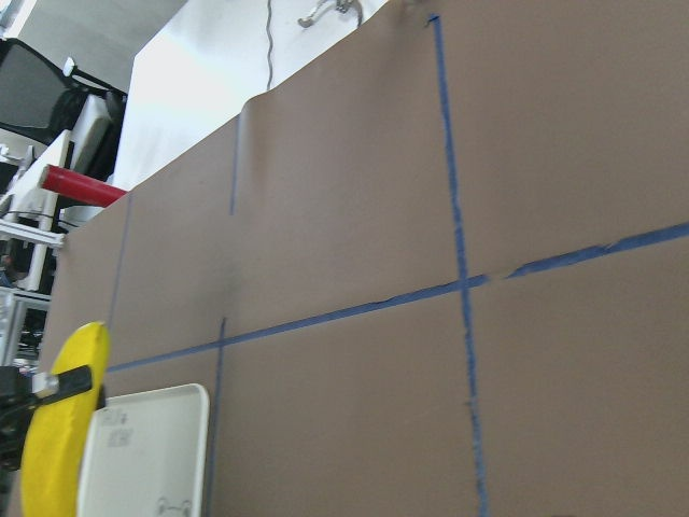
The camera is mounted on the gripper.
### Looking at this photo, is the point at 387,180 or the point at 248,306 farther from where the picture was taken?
The point at 248,306

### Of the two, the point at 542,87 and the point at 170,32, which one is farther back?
The point at 170,32

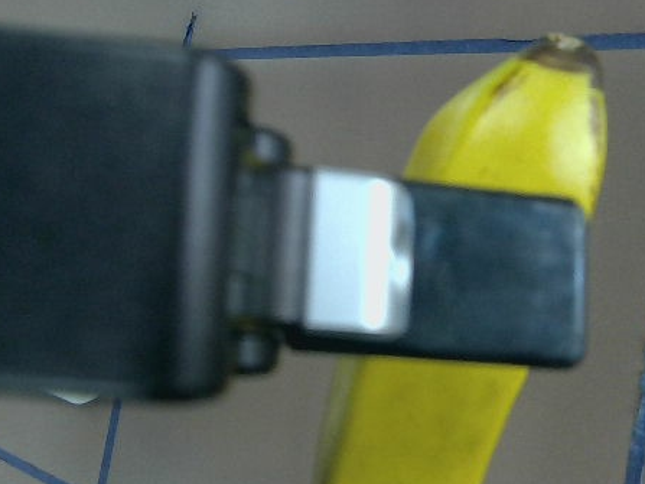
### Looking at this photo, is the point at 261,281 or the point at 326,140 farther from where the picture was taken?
The point at 326,140

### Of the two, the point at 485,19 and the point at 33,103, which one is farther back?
The point at 485,19

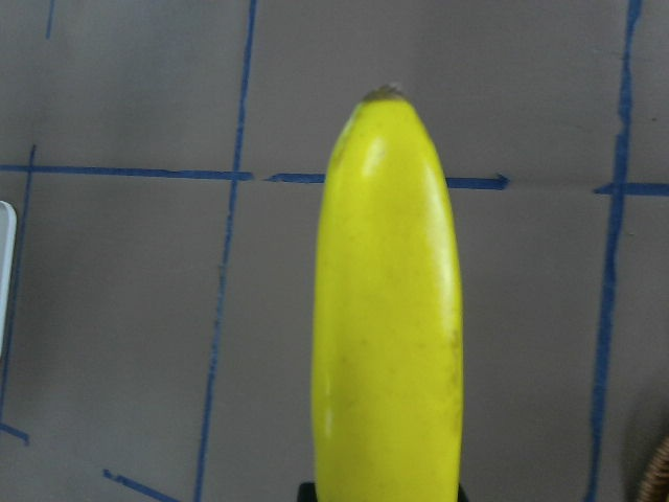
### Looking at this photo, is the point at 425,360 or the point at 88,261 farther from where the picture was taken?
The point at 88,261

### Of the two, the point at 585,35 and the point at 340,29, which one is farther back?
The point at 340,29

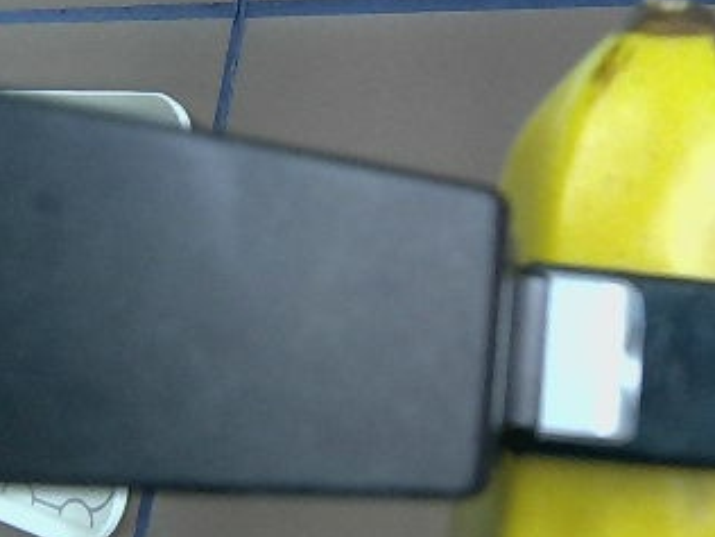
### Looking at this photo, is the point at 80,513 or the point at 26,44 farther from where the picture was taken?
The point at 26,44

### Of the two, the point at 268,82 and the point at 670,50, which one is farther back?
The point at 268,82

